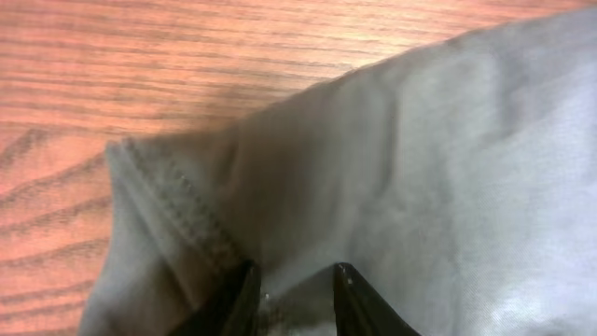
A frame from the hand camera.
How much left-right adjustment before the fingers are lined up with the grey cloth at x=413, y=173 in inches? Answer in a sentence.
Relative to the jaws, the side-to-side position of the grey cloth is 1.7 inches right.
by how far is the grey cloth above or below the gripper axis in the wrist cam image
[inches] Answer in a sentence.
In the gripper frame, the vertical correction needed to align with the grey cloth is 0.9 inches up.
